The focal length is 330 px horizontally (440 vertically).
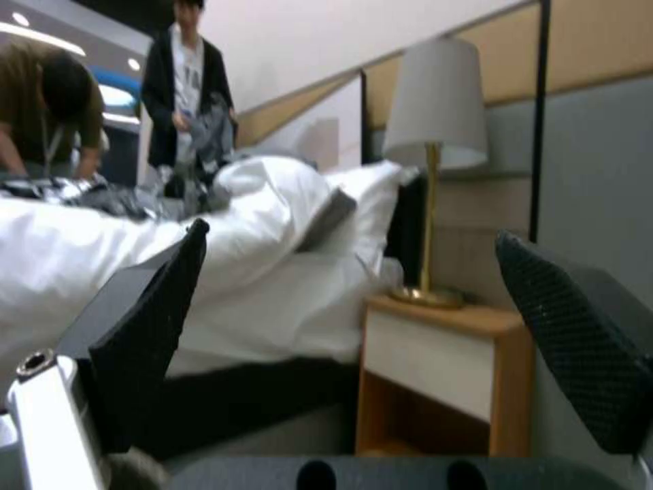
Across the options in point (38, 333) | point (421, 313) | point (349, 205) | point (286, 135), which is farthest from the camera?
point (286, 135)

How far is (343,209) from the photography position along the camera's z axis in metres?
1.071

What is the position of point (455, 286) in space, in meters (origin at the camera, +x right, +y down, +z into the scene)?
(0.431, 0.098, 1.104)

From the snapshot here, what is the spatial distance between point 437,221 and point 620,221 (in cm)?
48.6

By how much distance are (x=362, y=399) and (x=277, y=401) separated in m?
0.278

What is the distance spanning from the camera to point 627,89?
0.799 meters

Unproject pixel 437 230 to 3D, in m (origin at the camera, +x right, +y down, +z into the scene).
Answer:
(0.386, -0.043, 1.154)

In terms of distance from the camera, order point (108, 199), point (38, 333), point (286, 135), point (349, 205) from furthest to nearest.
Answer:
1. point (286, 135)
2. point (349, 205)
3. point (108, 199)
4. point (38, 333)

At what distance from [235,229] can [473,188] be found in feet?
2.505

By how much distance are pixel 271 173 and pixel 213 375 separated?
418mm

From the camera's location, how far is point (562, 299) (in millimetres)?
87

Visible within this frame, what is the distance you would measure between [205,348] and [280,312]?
0.190 metres

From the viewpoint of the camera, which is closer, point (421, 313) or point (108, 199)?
point (108, 199)

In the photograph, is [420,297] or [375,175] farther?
[375,175]

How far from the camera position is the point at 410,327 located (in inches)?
34.61

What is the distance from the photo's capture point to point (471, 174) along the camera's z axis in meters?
1.070

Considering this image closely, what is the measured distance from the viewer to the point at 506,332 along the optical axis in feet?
2.517

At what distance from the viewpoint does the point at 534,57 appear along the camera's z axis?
94.0 centimetres

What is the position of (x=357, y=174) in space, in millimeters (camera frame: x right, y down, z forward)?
(112, -195, 1197)

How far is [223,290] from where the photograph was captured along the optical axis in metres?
0.692

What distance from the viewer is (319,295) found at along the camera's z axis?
89.3 cm

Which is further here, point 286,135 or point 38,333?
point 286,135

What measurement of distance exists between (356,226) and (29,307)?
0.816 meters
